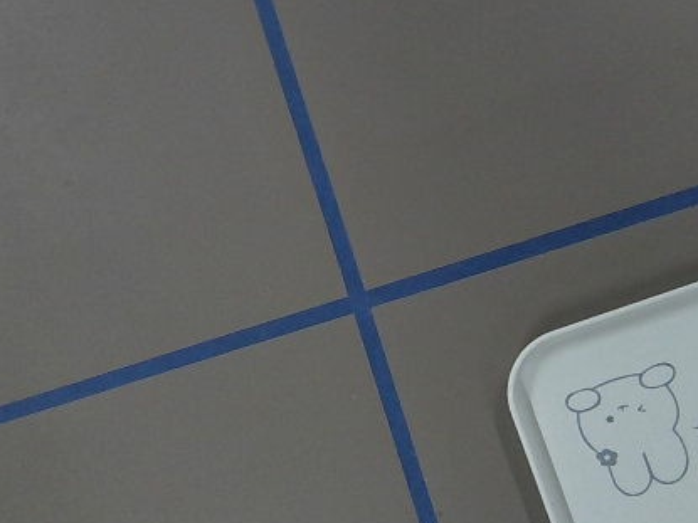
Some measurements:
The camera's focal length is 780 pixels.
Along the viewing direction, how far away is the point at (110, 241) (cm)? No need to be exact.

The point at (110, 241) sits about 47 cm away.

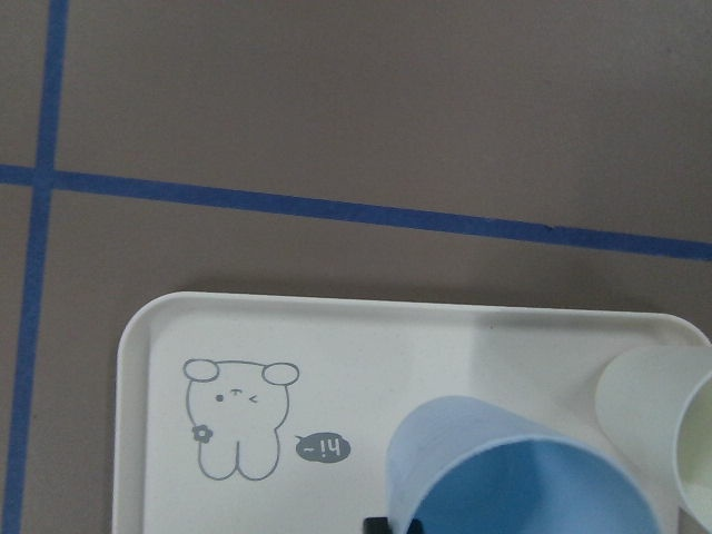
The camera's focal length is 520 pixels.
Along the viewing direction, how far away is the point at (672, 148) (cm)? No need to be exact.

The point at (672, 148) sits about 27 cm away.

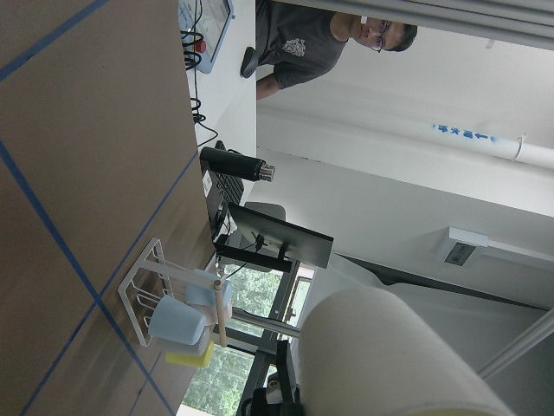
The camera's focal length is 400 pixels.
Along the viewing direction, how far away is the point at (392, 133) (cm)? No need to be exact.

The point at (392, 133) sits about 265 cm away.

